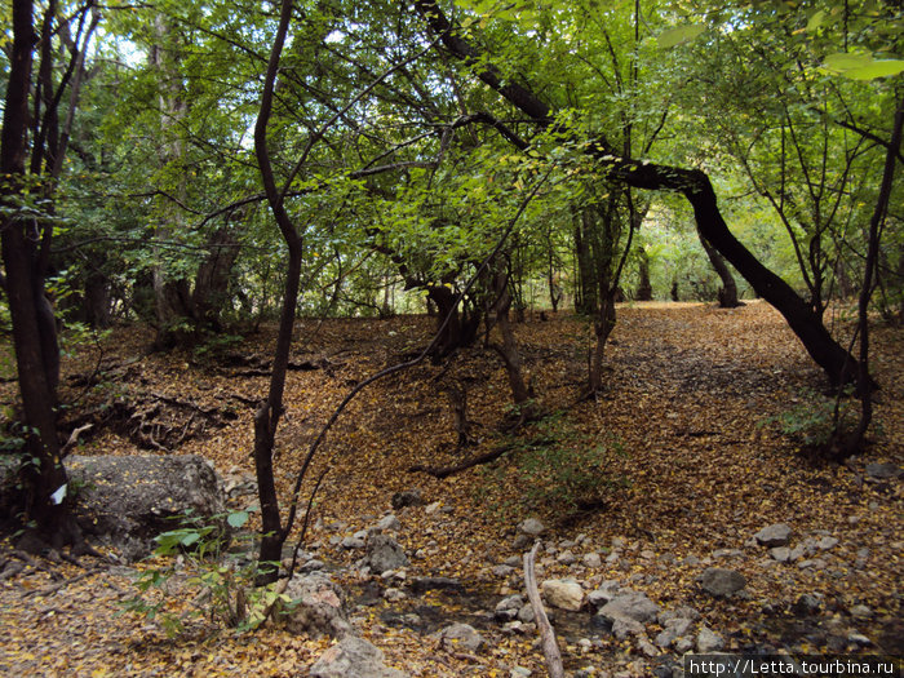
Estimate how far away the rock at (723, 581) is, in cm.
366.9
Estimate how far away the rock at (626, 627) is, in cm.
328.3
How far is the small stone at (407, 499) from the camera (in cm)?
595.7
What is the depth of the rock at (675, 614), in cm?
338.5
